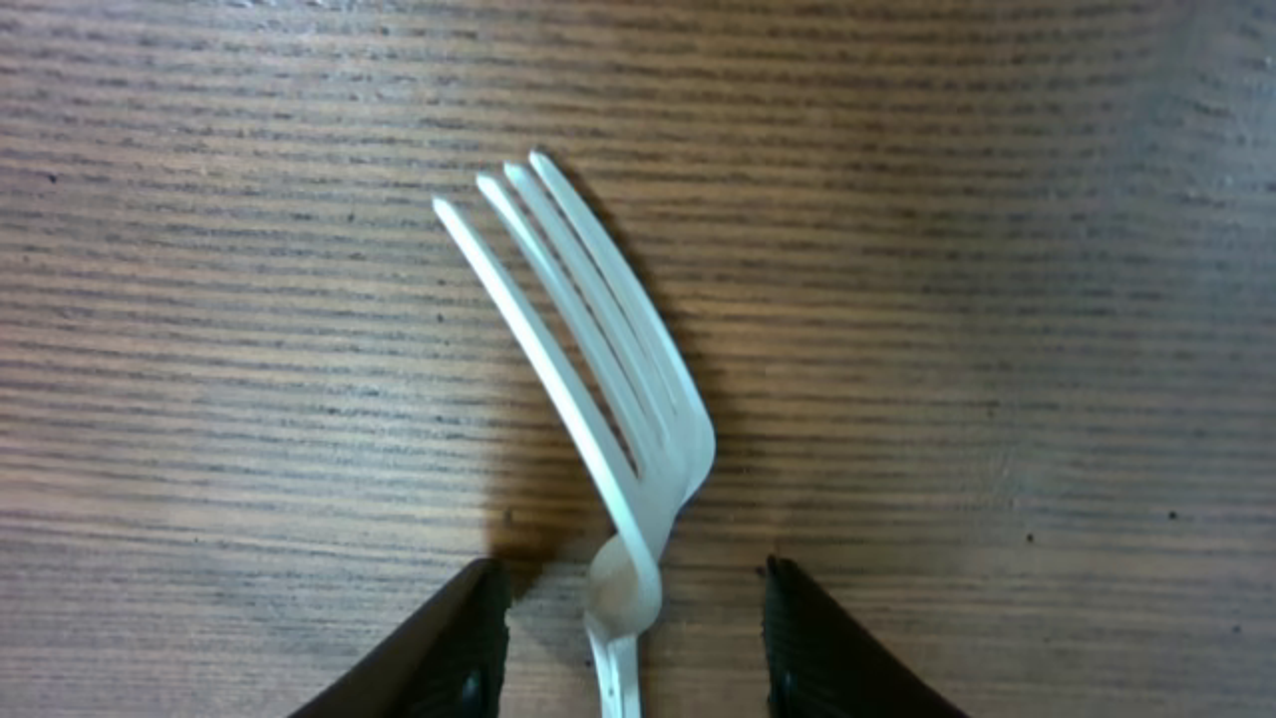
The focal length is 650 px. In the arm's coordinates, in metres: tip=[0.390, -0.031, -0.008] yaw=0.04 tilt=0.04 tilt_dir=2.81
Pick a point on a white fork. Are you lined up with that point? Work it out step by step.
White fork: pixel (648, 487)
Where the gripper would land: (631, 590)
Offset right in the image: about 0.003 m
Offset up in the image: about 0.020 m
Image right, in the arm's axes = (cos(yaw), sin(yaw)) = (cos(0.04), sin(0.04)) = (0.999, 0.040)
Image up, in the arm's axes = (-sin(yaw), cos(yaw)) = (-0.040, 0.999)
Move = offset right * image right + offset up * image up = 0.003 * (0.999, 0.040) + 0.020 * (-0.040, 0.999) = (0.002, 0.020) m
Target = tip + move = (0.390, -0.031) + (0.002, 0.020) = (0.392, -0.011) m
Distance to move = sqrt(0.002^2 + 0.020^2) = 0.02010 m
Lined up (within 0.02 m)? 0.02010 >= 0.02, so no
